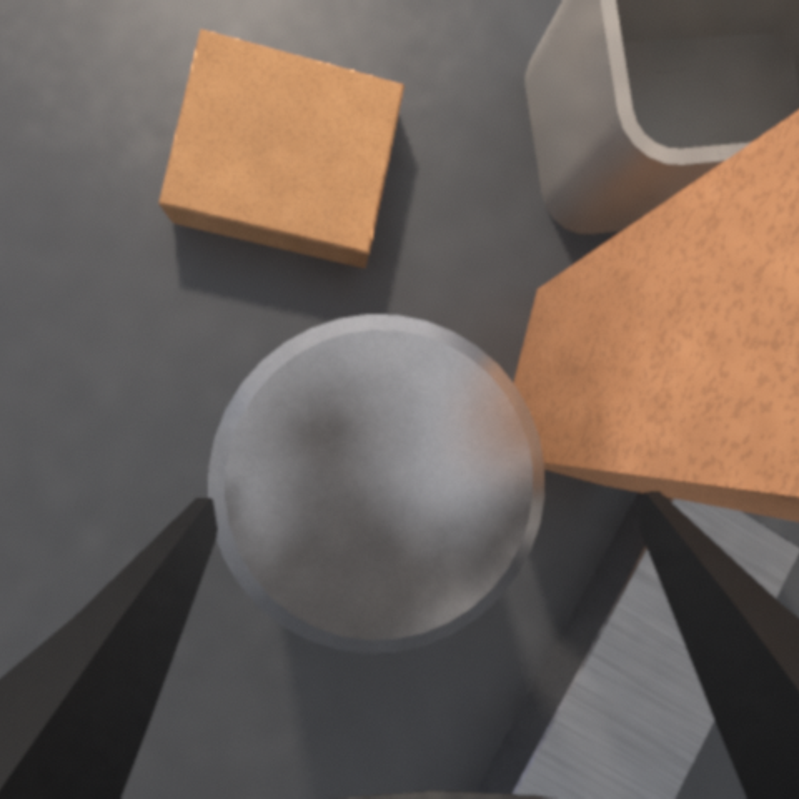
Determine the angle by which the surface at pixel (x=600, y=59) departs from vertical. 1 degree.
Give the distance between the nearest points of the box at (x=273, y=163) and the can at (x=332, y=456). 36 mm.
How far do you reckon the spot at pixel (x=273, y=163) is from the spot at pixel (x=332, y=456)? 132 mm.
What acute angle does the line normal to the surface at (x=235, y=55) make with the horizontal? 90 degrees.
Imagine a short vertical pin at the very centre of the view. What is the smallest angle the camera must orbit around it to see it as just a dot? 7 degrees.
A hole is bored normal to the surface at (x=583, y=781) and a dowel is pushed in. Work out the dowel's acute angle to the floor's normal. 0 degrees.
